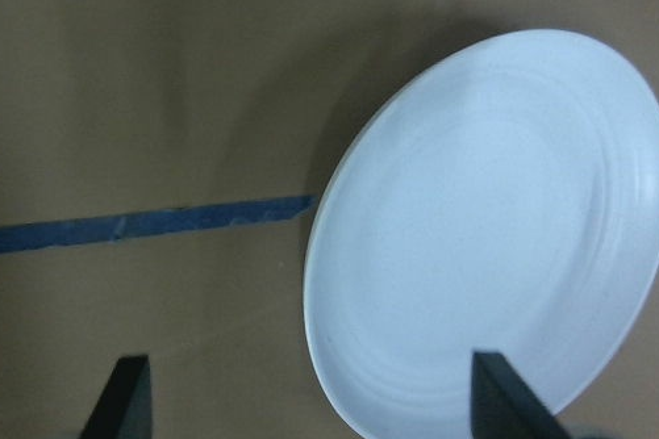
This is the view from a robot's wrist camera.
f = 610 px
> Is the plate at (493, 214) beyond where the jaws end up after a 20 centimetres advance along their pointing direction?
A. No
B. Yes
A
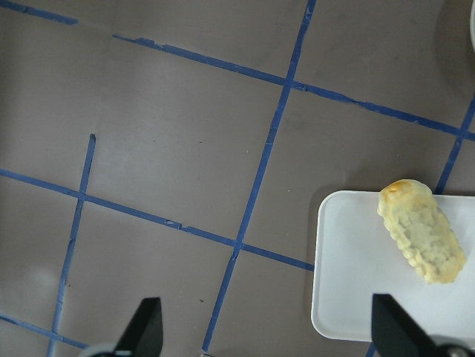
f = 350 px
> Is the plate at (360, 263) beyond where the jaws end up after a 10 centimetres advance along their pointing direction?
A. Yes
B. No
A
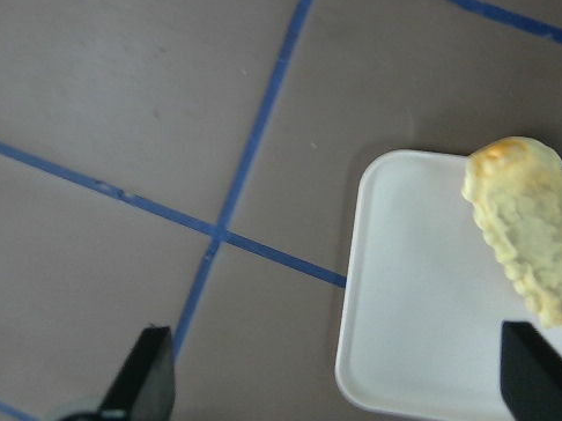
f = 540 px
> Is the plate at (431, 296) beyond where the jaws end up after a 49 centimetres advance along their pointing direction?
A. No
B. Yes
A
